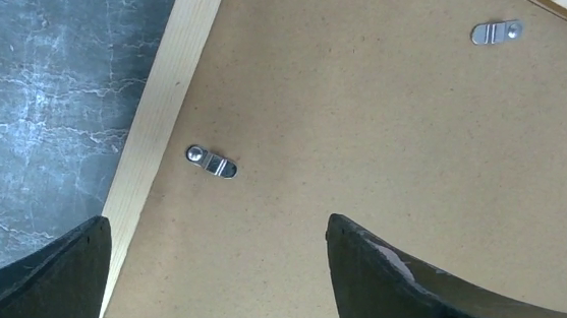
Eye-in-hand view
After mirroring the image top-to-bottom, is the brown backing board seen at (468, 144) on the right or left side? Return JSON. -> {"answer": "right"}
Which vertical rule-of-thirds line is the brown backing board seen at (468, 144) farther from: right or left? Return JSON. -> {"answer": "left"}
